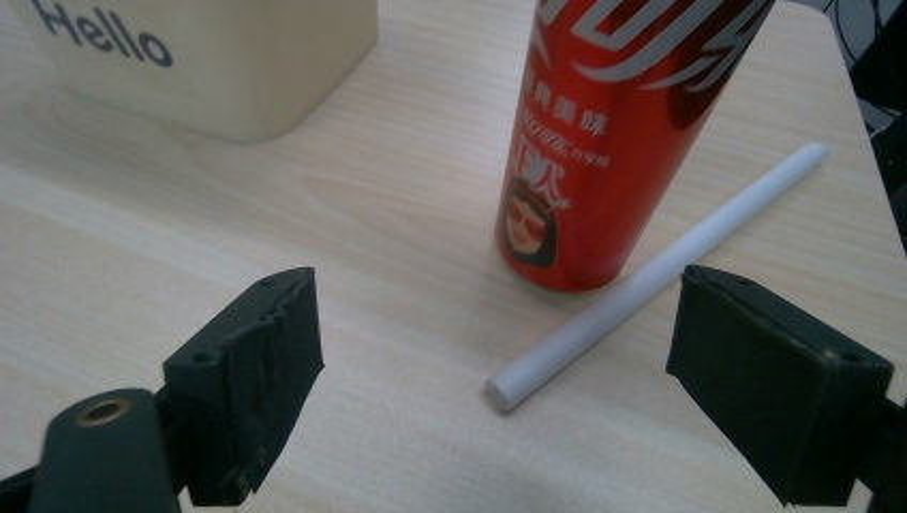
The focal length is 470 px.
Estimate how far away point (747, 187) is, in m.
0.231
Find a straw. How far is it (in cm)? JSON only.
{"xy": [662, 274], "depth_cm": 19.2}
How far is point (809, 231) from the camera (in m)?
0.221
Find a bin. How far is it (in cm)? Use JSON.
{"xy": [214, 54], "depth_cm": 19.6}
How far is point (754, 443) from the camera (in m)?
0.074
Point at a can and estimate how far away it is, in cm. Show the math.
Position in the image: (610, 137)
Edges: (525, 68), (682, 158)
Span in the image = √((682 − 525)² + (158 − 68)²) = 181 px
Actual span ≈ 5.3 cm
Distance from the camera = focal length × actual span ÷ span in the image = 470 × 5.3 ÷ 181 = 13.8 cm
